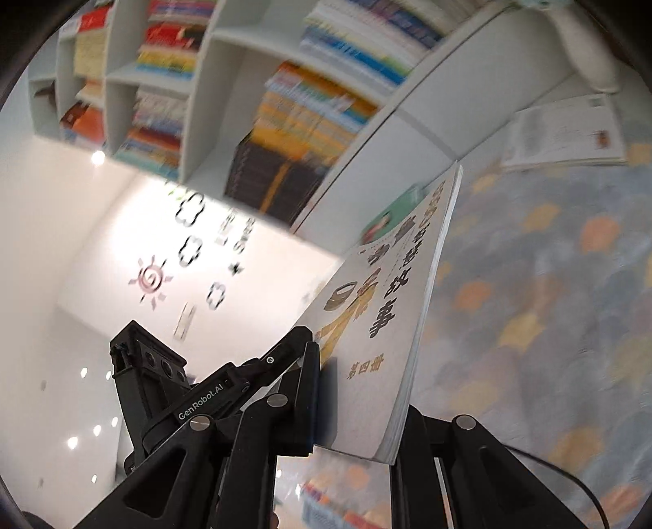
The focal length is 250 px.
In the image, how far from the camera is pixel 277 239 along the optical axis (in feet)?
6.734

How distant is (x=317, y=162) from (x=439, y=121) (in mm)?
300

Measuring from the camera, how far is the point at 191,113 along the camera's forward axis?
40.8 centimetres

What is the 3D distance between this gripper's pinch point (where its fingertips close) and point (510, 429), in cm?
19.8

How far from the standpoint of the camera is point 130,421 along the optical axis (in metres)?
0.122

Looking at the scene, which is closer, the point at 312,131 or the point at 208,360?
the point at 312,131

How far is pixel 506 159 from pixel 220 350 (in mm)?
1759

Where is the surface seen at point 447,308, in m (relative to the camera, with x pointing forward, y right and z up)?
(0.307, 0.157, -0.025)

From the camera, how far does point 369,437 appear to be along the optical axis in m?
0.064

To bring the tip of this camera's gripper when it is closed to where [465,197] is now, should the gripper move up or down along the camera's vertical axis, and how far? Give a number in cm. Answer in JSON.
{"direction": "up", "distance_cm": 18.3}

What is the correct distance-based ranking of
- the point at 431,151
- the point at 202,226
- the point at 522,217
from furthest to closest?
the point at 202,226
the point at 431,151
the point at 522,217

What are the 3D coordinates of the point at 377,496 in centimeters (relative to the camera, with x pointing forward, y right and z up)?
(27.7, 7.3, -31.0)

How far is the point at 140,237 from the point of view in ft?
4.873

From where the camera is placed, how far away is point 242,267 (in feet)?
6.041

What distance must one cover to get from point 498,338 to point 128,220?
7.195 feet

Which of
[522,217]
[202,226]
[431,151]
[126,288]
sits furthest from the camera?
[202,226]

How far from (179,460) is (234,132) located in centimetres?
84.7

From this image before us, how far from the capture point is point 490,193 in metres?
0.294

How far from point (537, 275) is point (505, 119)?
0.367 m

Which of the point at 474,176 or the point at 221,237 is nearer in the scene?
the point at 474,176

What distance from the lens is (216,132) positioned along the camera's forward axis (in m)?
0.629

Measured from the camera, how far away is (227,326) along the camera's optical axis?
165.6cm

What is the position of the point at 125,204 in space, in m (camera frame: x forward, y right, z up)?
(1.445, -1.620, 0.680)

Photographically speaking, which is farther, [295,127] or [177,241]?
[177,241]

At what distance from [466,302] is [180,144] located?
2.417 ft

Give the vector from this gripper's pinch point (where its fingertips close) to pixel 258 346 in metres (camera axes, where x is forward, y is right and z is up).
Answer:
(1.593, -0.494, -0.371)

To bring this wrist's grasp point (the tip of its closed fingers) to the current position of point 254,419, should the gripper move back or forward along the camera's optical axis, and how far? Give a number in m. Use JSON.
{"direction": "back", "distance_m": 0.060}
